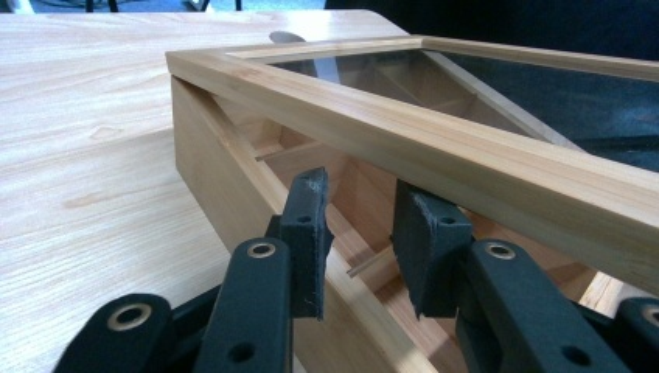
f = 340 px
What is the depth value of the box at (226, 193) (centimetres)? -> 18 centimetres.
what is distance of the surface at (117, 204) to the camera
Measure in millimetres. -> 208 millimetres.
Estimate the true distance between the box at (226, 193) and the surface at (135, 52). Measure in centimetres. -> 24 centimetres.
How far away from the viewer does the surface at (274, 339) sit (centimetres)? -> 5 centimetres.
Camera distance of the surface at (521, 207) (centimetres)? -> 7 centimetres.
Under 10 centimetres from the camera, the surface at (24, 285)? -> No.
